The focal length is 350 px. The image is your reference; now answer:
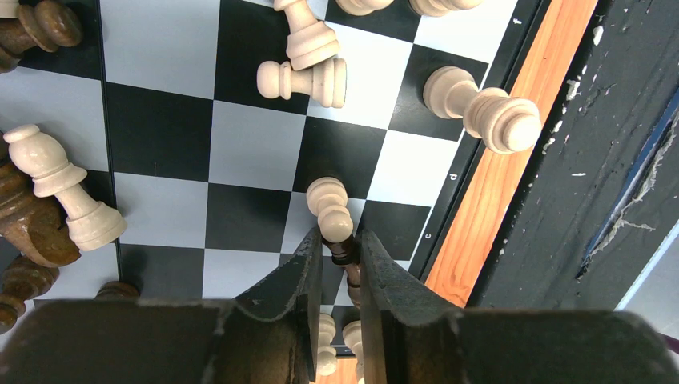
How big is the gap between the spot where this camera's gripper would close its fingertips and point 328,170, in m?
0.031

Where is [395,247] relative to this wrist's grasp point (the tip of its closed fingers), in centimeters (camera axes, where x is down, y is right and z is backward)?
(0.7, 2.5, -1.5)

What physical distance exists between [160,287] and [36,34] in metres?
0.103

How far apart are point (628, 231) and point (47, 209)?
0.963 ft

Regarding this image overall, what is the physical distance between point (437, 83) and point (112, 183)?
0.121m

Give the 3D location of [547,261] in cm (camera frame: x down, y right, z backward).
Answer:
(4.2, 12.8, -21.8)

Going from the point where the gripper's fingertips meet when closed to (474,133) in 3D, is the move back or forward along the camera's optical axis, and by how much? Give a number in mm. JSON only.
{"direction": "back", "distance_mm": 45}

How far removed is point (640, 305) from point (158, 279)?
33.1 cm

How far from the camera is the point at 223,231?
0.466ft

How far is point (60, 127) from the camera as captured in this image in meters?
0.111

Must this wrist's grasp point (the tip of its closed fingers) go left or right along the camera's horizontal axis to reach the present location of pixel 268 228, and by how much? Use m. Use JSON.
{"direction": "left", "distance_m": 0.031}

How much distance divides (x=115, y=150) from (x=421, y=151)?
0.368 feet

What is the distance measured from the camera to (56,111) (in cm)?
10.8

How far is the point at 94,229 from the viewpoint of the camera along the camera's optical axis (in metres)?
0.115

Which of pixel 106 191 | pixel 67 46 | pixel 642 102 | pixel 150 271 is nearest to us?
pixel 67 46

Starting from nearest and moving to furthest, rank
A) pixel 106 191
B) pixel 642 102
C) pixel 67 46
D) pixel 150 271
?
pixel 67 46, pixel 106 191, pixel 150 271, pixel 642 102

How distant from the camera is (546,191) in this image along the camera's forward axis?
18.9cm

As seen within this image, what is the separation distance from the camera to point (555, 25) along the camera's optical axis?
143mm

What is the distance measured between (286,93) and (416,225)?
86 mm

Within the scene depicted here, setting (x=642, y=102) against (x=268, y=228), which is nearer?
(x=268, y=228)

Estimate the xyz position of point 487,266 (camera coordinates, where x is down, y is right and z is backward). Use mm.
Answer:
(44, 87, -213)

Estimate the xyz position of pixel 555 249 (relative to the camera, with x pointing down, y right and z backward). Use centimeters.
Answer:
(3.4, 13.0, -21.4)

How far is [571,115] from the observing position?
0.167 metres

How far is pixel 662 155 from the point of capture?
0.601 feet

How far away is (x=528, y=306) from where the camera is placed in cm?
23.8

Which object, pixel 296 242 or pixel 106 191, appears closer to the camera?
pixel 106 191
